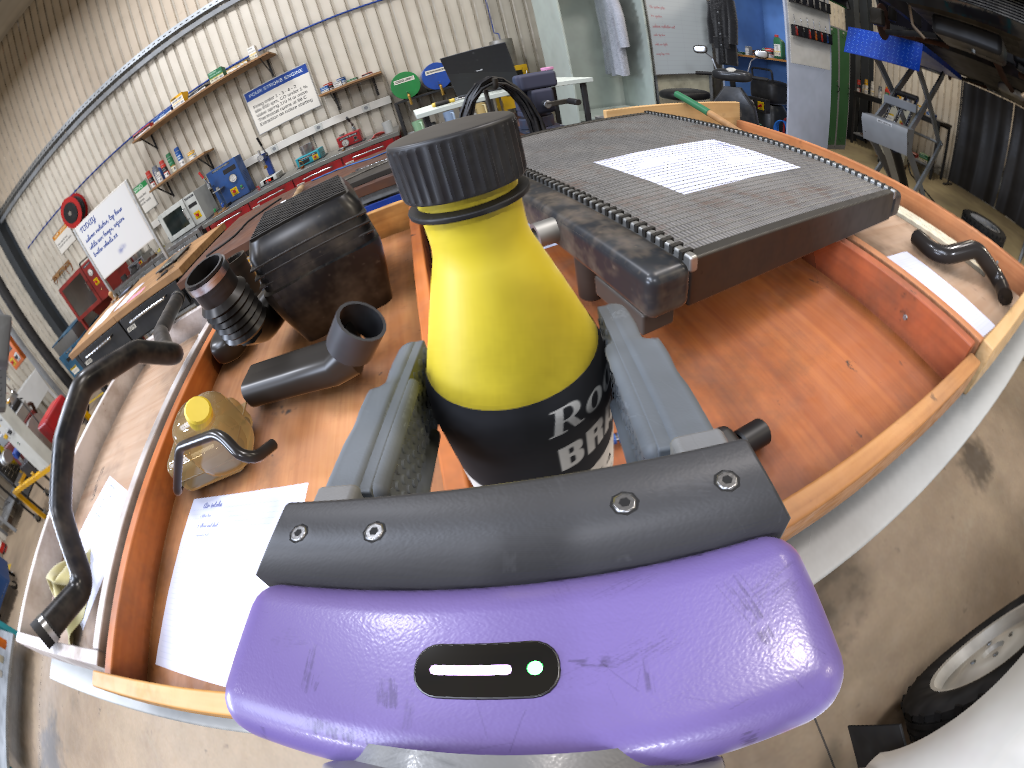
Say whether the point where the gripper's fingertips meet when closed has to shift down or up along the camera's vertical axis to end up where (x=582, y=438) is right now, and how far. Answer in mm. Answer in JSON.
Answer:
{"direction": "down", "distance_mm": 30}

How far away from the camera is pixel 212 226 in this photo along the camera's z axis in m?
2.700

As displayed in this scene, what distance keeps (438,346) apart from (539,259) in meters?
0.039

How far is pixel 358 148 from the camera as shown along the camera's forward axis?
2.719m

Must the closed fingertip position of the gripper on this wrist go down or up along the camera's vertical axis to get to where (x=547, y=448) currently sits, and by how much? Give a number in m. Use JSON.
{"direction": "down", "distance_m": 0.032}

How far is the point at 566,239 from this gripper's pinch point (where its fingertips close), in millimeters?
331

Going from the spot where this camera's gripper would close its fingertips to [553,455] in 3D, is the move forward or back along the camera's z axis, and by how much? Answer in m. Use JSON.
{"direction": "back", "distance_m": 0.025}

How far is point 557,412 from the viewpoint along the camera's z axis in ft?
0.385

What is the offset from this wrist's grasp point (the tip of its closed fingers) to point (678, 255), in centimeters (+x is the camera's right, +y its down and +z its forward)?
(15.0, -10.5, 17.4)

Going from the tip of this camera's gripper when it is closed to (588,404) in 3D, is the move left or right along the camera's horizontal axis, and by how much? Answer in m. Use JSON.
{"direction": "right", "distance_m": 0.022}

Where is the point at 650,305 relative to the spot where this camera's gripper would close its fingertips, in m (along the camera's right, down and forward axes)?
(0.122, -0.058, 0.182)

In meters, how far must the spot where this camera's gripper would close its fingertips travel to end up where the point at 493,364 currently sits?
0.044

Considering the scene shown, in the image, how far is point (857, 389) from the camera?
1.019 ft

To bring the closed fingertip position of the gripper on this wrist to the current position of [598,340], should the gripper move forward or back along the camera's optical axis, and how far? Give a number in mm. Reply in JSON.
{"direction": "back", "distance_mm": 25}

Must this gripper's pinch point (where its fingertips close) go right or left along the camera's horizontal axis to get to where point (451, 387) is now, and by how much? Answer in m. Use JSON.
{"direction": "left", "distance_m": 0.020}

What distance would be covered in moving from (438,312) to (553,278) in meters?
0.034

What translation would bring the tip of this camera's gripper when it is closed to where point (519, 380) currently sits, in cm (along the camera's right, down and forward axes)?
(0.1, 1.1, -4.1)

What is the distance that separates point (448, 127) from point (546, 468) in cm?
10.7

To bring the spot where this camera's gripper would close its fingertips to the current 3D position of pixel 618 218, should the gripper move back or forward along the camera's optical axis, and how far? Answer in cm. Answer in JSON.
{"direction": "forward", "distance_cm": 23.8}

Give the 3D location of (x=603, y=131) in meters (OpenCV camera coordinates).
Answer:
(0.205, -0.565, 0.749)
